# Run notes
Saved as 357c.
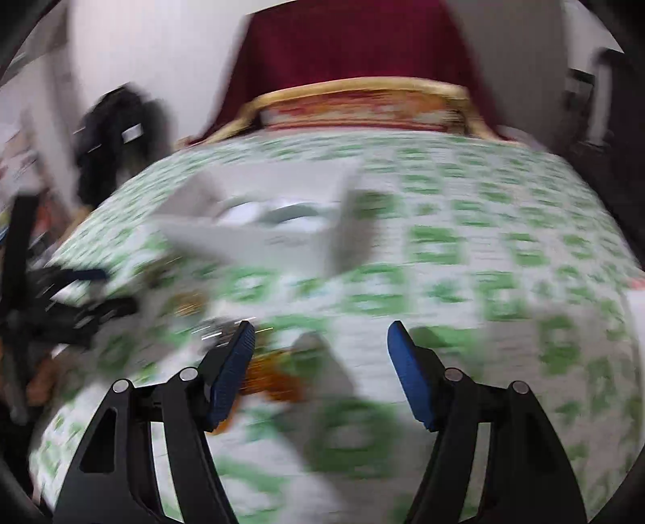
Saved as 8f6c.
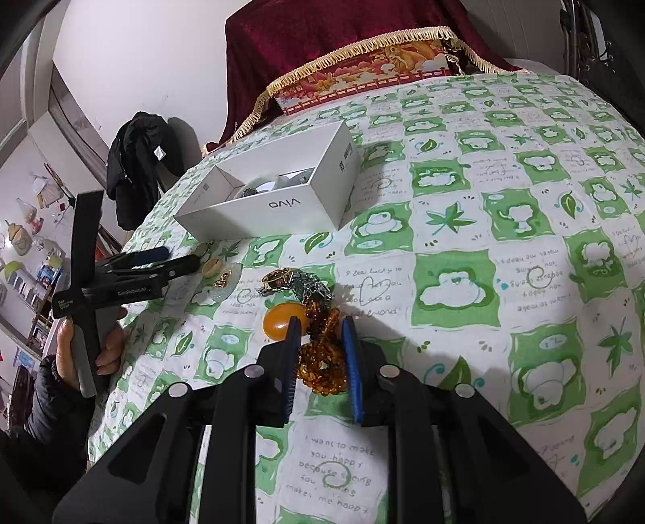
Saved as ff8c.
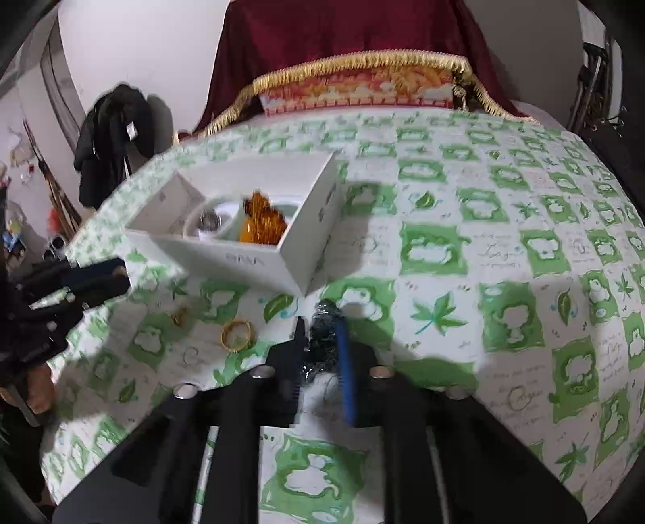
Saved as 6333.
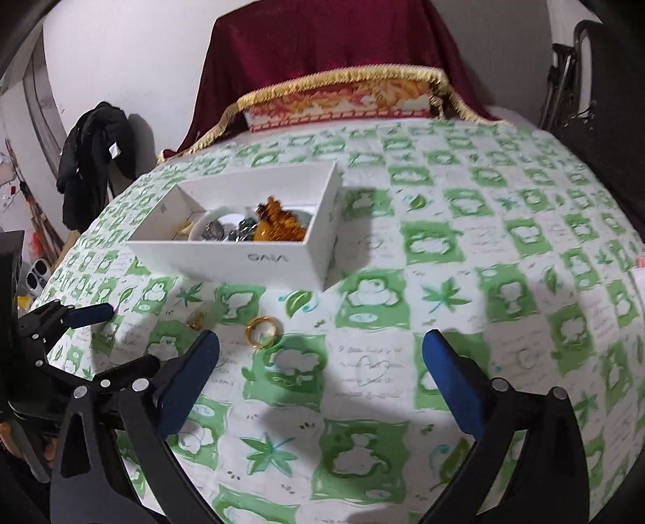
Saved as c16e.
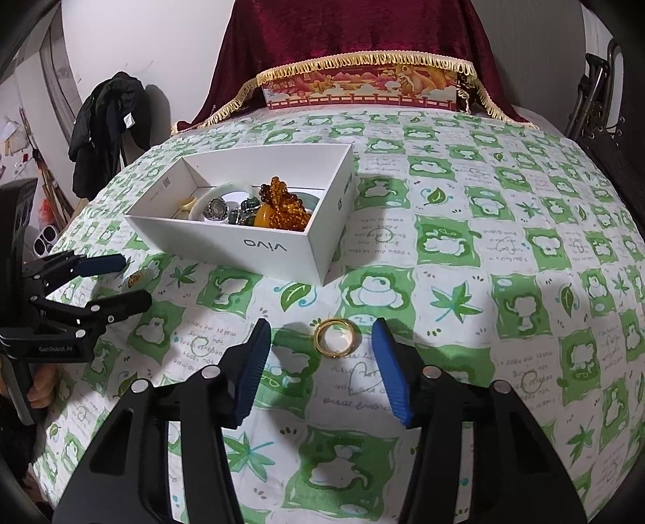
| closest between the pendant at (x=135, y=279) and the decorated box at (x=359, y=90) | pendant |
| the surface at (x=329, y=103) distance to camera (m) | 0.423 |
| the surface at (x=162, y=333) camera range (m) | 0.138 |
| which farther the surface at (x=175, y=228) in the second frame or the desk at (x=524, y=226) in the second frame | surface at (x=175, y=228) in the second frame |
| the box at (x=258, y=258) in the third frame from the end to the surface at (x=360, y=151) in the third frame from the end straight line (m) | 0.187 |
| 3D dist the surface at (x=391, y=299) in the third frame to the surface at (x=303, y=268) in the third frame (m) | 0.053 |
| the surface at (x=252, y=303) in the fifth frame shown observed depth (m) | 0.145 |
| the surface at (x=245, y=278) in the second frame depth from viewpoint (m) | 0.188 |
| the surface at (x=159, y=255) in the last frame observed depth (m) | 0.191 |
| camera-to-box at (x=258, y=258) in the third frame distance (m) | 0.127 |
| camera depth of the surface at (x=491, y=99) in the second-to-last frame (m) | 0.462 |
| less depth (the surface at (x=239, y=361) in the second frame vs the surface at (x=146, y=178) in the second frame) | surface at (x=239, y=361) in the second frame |
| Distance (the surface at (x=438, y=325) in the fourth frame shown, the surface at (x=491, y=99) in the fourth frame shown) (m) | 0.741 |
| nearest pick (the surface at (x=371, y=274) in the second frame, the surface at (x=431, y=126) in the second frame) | surface at (x=371, y=274) in the second frame |
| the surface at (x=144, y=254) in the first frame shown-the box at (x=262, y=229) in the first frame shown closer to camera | box at (x=262, y=229) in the first frame shown |
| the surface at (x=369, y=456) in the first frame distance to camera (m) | 0.090 |
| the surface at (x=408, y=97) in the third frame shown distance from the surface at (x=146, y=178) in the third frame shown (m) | 0.529 |
